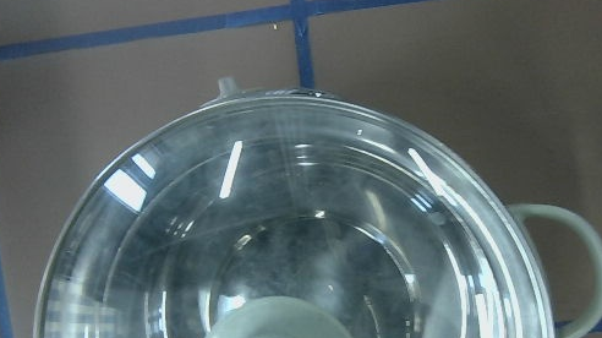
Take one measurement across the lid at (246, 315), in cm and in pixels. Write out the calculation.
Physical span ≈ 24.3 cm
Opposite edges: (37, 315), (549, 315)
Apparent span = 549 - 37 = 512 px
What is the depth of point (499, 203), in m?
0.262
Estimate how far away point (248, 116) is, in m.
0.277
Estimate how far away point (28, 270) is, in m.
0.409
